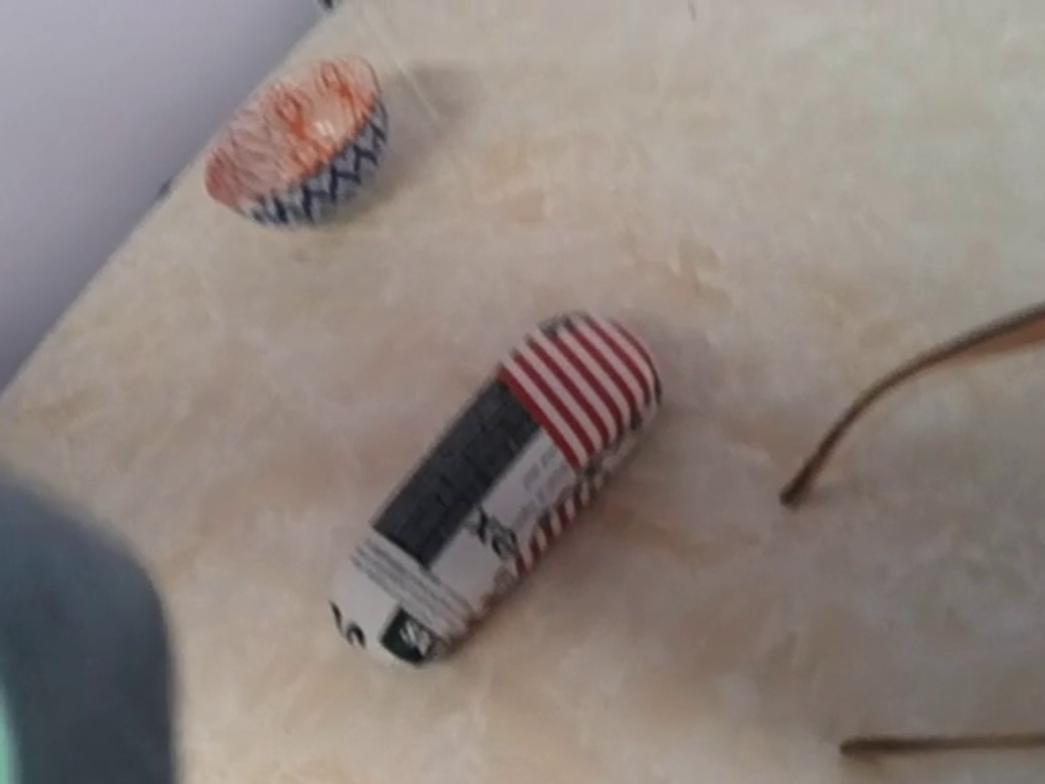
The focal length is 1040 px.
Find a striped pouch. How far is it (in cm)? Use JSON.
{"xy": [494, 491], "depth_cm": 37.6}
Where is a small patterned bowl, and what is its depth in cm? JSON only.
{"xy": [301, 139], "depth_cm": 62.3}
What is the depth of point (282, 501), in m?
0.487
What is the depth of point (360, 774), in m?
0.382
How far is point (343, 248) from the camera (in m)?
0.580
